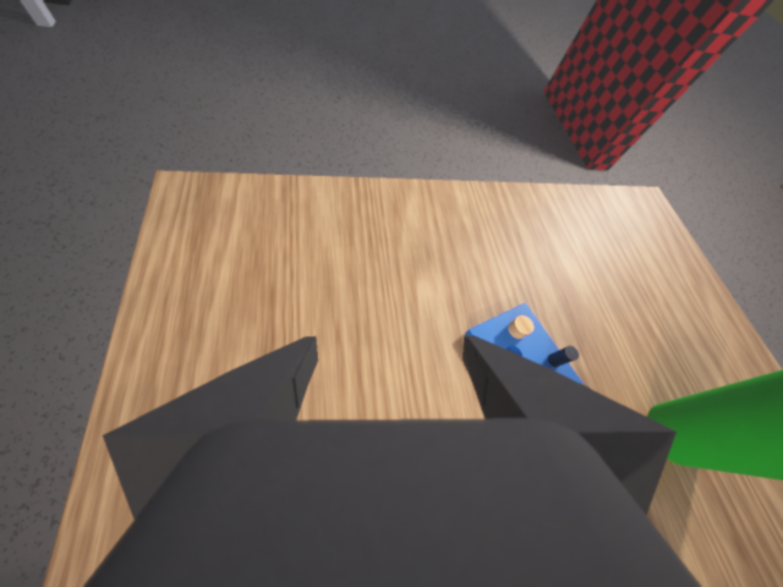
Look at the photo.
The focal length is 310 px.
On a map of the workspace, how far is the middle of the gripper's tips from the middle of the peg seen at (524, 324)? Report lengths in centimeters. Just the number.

15

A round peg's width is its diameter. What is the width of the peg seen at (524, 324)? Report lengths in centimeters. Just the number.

2

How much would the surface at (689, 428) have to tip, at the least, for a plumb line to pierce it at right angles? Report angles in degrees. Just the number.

84

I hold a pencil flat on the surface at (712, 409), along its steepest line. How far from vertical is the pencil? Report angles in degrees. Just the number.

6

